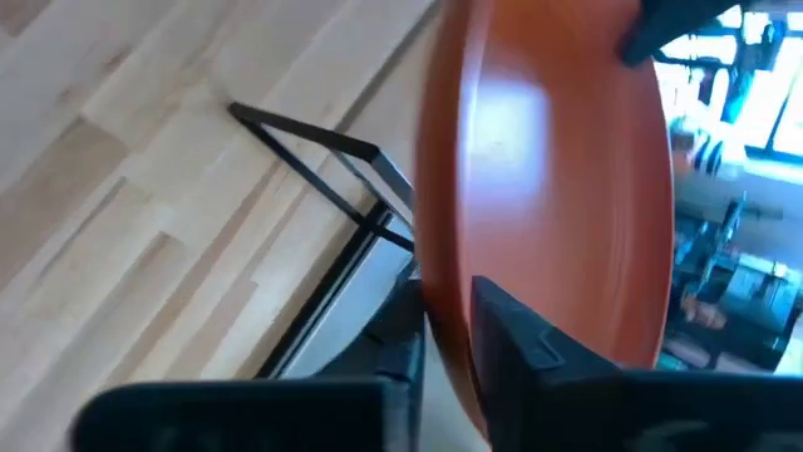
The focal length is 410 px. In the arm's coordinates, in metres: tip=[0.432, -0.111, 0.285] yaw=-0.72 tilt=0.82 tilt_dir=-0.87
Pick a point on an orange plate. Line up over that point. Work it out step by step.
Orange plate: pixel (545, 171)
Going straight down, the gripper lands at: (129, 124)
Error right in the picture ≈ 0.084 m
Error up in the picture ≈ 0.011 m (measured parallel to the ground, though from here the point appears below the landing spot)
Picture right, in the arm's axes = (cos(yaw), sin(yaw)) = (cos(-0.72), sin(-0.72)) = (0.752, -0.659)
Picture up, in the arm's axes = (-sin(yaw), cos(yaw)) = (0.659, 0.752)
Move = error right × picture right + error up × picture up = 0.084 × (0.752, -0.659) + 0.011 × (0.659, 0.752) = (0.070, -0.047) m
Goal = tip + move = (0.432, -0.111) + (0.070, -0.047) = (0.502, -0.158) m
Length of the move = √(0.070² + (-0.047)²) = 0.084 m
Lined up to begin with (within 0.02 m)? 0.084 ≥ 0.02, so no
